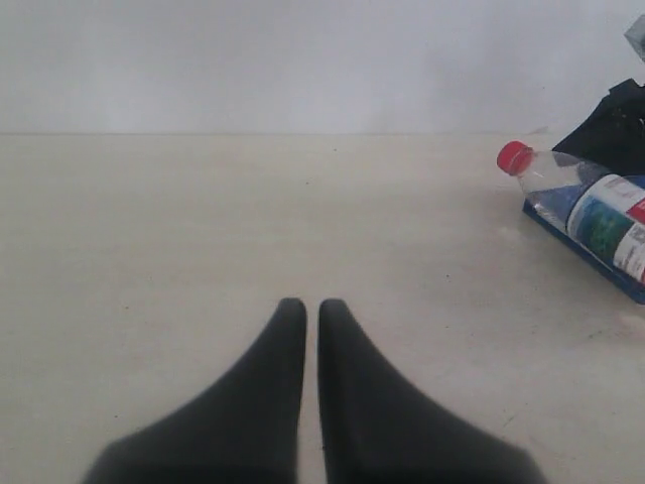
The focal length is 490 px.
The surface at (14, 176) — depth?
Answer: 567mm
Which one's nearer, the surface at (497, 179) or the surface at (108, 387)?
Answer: the surface at (108, 387)
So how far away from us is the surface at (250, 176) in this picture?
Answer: 582mm
